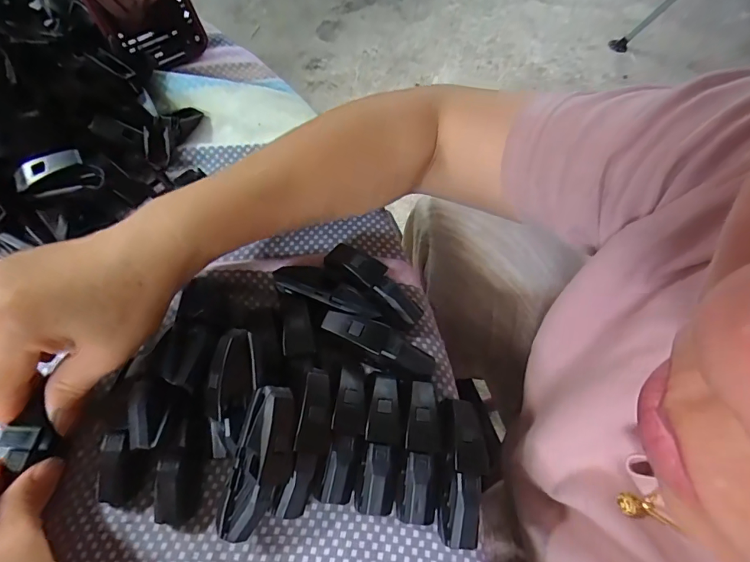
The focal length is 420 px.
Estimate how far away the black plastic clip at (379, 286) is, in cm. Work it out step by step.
Opposite edges: (333, 248), (418, 322)
Actual span ~ 7.2 cm
Span in the image = sqrt((418 - 333)**2 + (322 - 248)**2) = 113 px
Distance from the camera = focal length * actual span / span in the image = 420 * 7.2 / 113 = 26.8 cm
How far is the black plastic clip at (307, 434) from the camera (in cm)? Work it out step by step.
Opposite edges: (326, 371), (292, 518)
Actual span ~ 7.6 cm
Span in the image = sqrt((326 - 292)**2 + (518 - 371)**2) = 151 px
Distance from the camera = focal length * actual span / span in the image = 420 * 7.6 / 151 = 21.1 cm
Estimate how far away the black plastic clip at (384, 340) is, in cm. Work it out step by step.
Opposite edges: (329, 310), (431, 376)
Actual span ~ 7.2 cm
Span in the image = sqrt((431 - 329)**2 + (376 - 310)**2) = 121 px
Distance from the camera = focal length * actual span / span in the image = 420 * 7.2 / 121 = 25.0 cm
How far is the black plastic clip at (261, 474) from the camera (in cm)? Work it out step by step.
Opposite edges: (285, 387), (241, 541)
Actual span ~ 7.7 cm
Span in the image = sqrt((285 - 241)**2 + (541 - 387)**2) = 160 px
Distance from the camera = focal length * actual span / span in the image = 420 * 7.7 / 160 = 20.2 cm
